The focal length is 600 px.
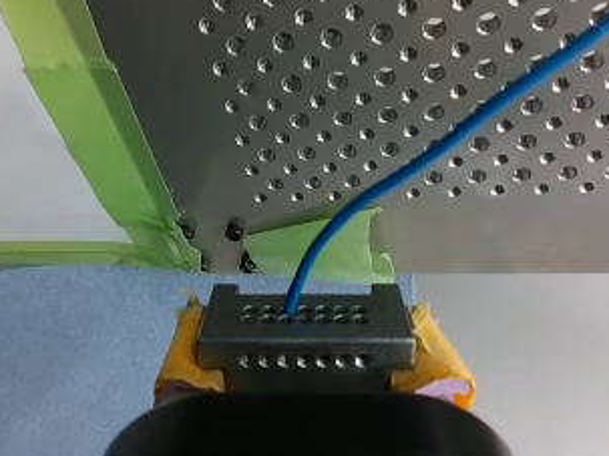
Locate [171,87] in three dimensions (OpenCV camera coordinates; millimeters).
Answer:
(-61, -65, 281)

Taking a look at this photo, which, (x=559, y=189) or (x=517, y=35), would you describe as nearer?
(x=517, y=35)

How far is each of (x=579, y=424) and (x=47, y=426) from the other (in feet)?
1.47

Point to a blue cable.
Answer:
(469, 127)

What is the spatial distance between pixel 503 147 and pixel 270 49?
0.385ft

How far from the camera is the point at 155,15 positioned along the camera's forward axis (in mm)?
254

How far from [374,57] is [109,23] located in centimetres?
11.4

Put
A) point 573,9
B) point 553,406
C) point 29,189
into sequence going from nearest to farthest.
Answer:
point 573,9 → point 29,189 → point 553,406

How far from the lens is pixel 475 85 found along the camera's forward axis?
26.3 centimetres

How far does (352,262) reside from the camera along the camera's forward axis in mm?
349

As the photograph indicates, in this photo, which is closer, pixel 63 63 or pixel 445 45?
pixel 445 45

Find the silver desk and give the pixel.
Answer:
(509, 217)

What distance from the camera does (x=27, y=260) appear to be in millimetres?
412

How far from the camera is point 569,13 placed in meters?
0.23

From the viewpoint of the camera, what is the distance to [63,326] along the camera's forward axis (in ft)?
1.48

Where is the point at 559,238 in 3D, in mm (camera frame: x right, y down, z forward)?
(137, 6, 329)

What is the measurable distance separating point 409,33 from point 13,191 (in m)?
0.25

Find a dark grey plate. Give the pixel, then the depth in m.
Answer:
[308,338], 0.112 m

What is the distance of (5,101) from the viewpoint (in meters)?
0.30

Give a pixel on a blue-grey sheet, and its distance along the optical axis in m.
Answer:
(17, 356), 0.468 m

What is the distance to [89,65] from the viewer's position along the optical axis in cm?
27.8
